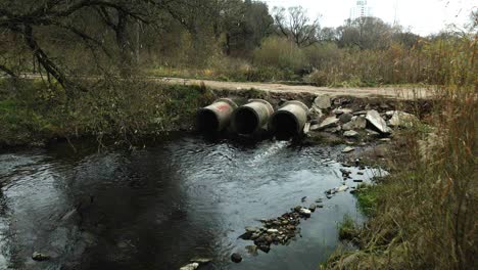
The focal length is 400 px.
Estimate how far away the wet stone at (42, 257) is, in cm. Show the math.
Edges: (31, 255), (50, 258)
Real size ≈ 31.3 cm
Size in the image = √((50 - 31)² + (258 - 255)²) = 19 px
Distance from the camera = focal length · real size / size in the image = 400 · 31.3 / 19 = 658.9 cm
